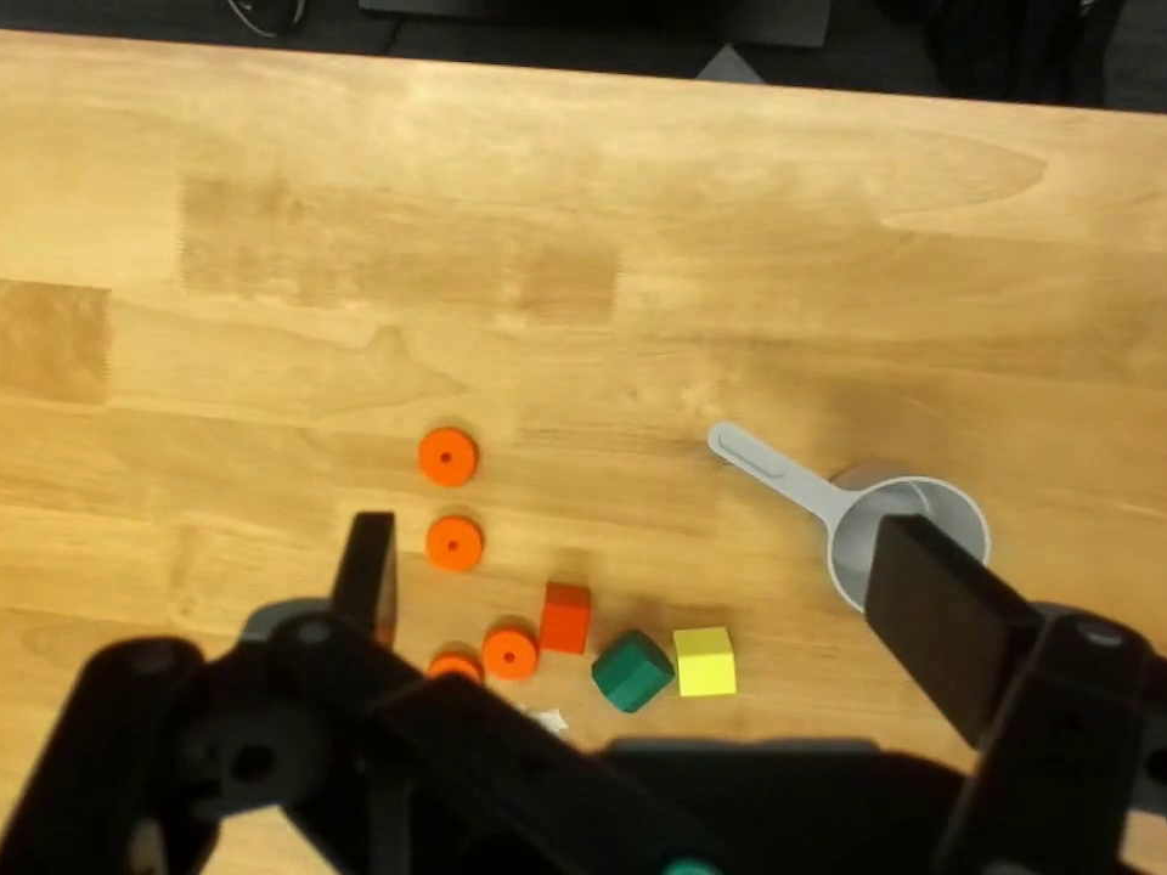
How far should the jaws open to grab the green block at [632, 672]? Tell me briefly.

Approximately 4.7cm.

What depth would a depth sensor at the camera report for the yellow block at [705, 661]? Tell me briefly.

Depth: 55.3cm.

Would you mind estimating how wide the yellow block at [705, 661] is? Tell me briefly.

That'd be about 3.6cm.

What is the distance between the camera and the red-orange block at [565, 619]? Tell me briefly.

55.3cm or so.

